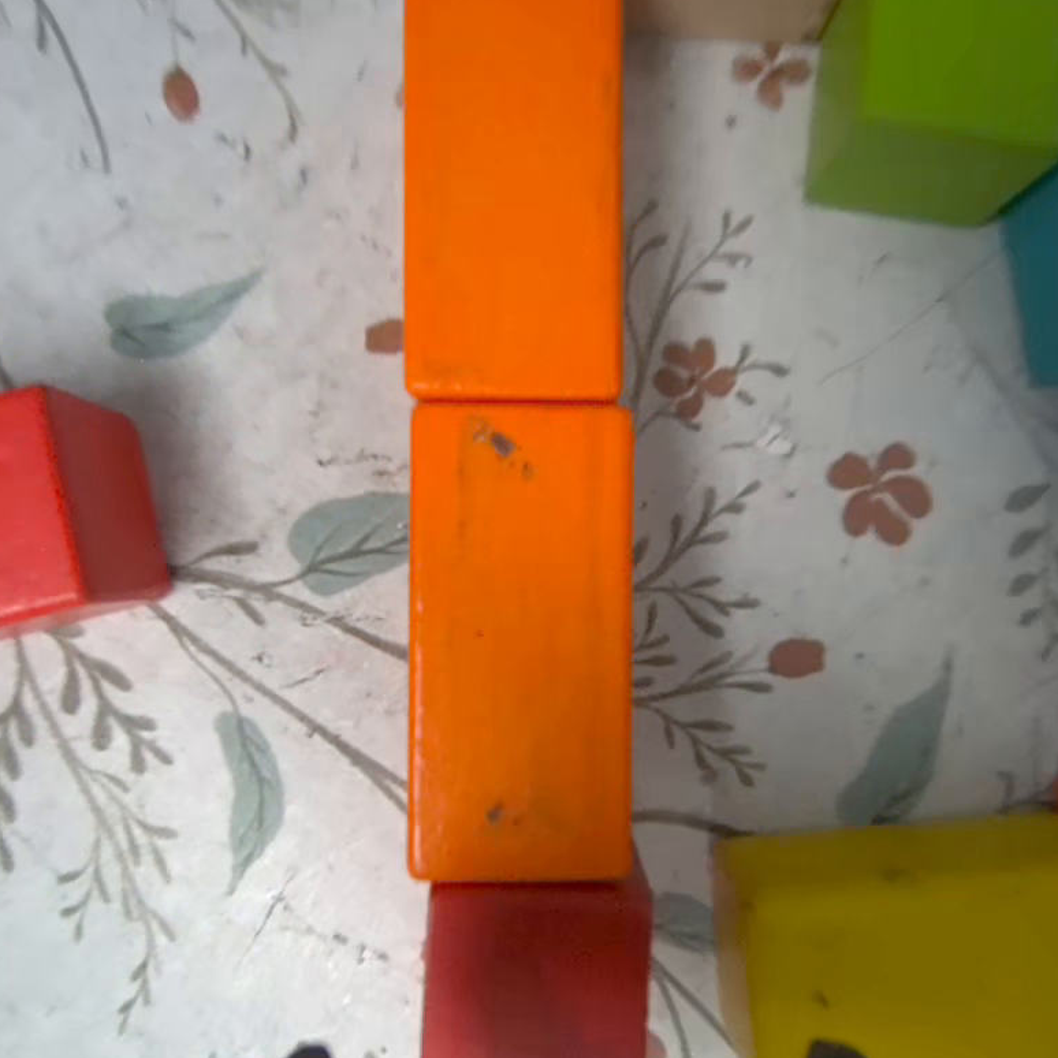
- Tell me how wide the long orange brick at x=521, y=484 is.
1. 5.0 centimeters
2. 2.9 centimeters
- 2
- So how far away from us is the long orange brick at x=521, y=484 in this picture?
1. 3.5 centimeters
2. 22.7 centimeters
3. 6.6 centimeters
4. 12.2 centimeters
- 4
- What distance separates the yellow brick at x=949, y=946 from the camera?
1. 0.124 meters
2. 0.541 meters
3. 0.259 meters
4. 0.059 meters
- 1
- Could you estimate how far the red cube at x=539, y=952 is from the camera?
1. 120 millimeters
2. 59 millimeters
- 1
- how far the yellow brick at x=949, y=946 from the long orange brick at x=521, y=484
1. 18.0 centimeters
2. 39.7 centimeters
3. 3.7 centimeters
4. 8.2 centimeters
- 4
